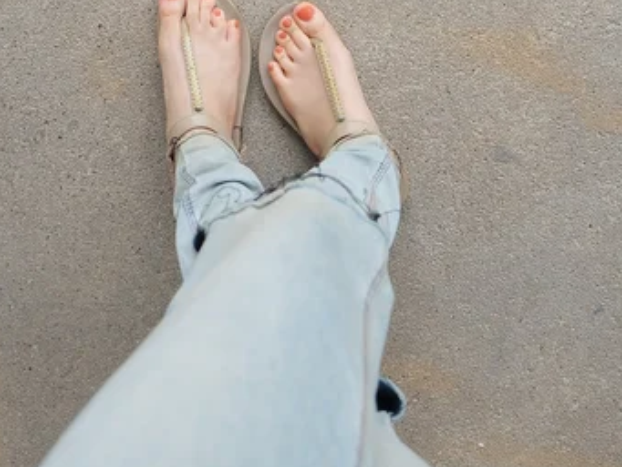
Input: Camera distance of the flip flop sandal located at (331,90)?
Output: 111.6 cm.
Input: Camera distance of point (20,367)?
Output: 114.7 cm.
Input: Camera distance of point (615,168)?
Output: 112.1 cm.
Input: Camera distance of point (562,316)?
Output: 113.3 cm.
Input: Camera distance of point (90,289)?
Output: 113.9 cm.
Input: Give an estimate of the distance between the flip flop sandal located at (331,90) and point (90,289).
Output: 31.7 cm.
